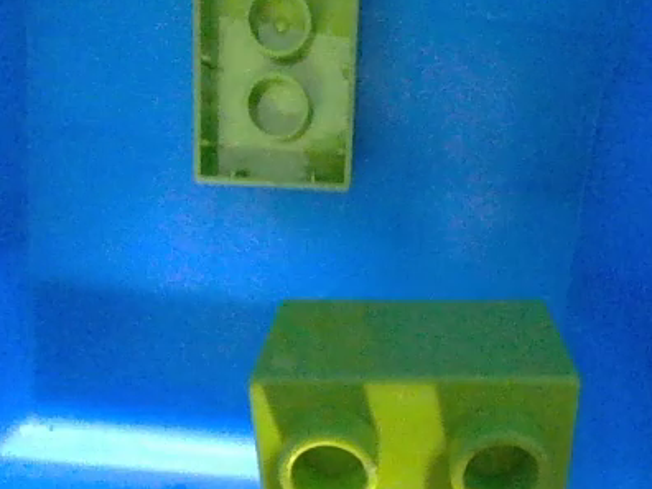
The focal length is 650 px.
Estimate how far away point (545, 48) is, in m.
0.139
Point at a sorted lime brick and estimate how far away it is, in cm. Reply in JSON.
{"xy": [275, 61], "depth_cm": 13.0}
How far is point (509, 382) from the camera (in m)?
0.062
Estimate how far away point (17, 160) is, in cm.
13.8
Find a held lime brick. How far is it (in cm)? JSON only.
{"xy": [414, 481], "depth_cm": 6.7}
